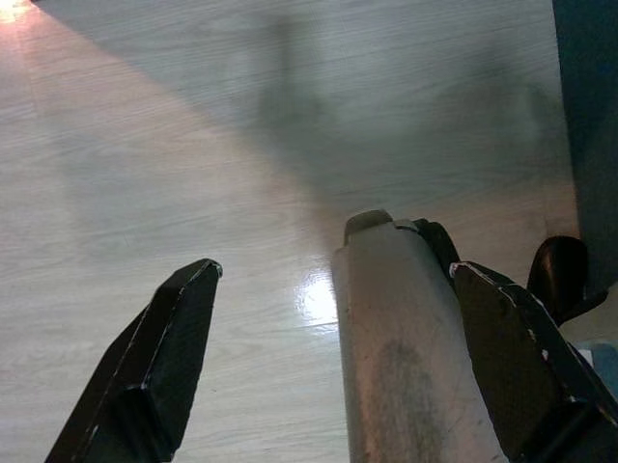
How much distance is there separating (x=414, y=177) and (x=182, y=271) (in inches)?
19.84

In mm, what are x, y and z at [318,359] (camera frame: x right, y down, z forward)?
(8, 196, 601)

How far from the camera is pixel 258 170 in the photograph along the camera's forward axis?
1.879 ft

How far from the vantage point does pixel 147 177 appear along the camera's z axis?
583 millimetres

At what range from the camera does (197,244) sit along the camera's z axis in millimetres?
589

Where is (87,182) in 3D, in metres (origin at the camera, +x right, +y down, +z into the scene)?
(-0.338, -0.072, 0.588)

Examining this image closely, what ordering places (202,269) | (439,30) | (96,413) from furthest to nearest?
(439,30)
(202,269)
(96,413)

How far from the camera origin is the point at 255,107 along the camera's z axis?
1.845ft

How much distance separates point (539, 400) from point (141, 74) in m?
0.629

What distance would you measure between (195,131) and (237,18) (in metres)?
0.169

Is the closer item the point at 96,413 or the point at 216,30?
the point at 96,413

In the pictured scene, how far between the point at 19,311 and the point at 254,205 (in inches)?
16.00

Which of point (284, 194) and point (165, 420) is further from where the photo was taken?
point (284, 194)

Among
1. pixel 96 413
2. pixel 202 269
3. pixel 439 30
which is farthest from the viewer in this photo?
pixel 439 30

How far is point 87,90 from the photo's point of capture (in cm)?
57.4

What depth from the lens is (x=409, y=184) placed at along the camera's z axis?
56.6 centimetres

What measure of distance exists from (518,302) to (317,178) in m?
0.498

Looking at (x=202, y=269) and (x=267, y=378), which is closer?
(x=202, y=269)

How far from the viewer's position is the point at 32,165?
58.9 centimetres

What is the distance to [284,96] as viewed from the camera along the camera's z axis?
559mm

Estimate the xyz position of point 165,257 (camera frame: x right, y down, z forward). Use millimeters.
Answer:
(-222, 39, 594)

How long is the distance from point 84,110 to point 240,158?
9.58 inches

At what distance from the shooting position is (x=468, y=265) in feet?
0.344
